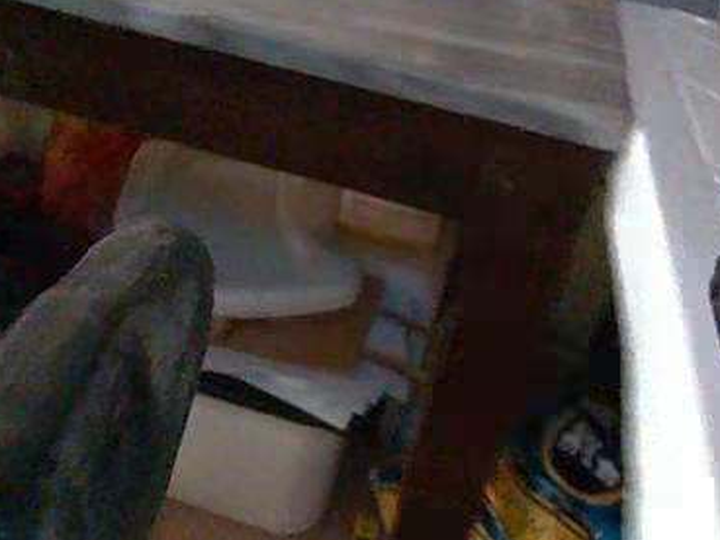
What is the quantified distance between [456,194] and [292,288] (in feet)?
1.596

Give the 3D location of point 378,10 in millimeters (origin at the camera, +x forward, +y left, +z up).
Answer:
(444, -11, 149)

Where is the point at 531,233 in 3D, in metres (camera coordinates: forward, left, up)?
(0.425, -0.093, 0.020)

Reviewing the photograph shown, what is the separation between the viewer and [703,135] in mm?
367

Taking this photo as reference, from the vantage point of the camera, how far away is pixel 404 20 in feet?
1.429

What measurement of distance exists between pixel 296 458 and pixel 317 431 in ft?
0.168

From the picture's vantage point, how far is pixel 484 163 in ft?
1.337

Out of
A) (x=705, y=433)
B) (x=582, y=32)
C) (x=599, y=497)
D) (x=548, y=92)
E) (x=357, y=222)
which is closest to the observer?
(x=705, y=433)

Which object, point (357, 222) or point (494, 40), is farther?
point (357, 222)

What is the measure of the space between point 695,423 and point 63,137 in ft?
3.270

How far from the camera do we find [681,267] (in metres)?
0.260

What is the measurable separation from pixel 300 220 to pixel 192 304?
89.9 centimetres

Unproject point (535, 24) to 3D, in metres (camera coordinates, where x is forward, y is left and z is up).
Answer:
(0.479, -0.109, 0.154)

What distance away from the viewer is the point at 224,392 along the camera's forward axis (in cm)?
85.2

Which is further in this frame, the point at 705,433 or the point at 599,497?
the point at 599,497

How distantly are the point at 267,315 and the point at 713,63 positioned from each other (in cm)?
54.8

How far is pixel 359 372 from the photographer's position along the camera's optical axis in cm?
85.2

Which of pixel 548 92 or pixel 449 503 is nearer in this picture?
pixel 548 92

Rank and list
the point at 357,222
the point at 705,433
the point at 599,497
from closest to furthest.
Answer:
the point at 705,433 < the point at 599,497 < the point at 357,222

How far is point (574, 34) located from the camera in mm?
471

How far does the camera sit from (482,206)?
1.397 ft

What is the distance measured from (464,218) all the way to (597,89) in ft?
0.324

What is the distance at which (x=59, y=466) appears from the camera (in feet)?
0.209
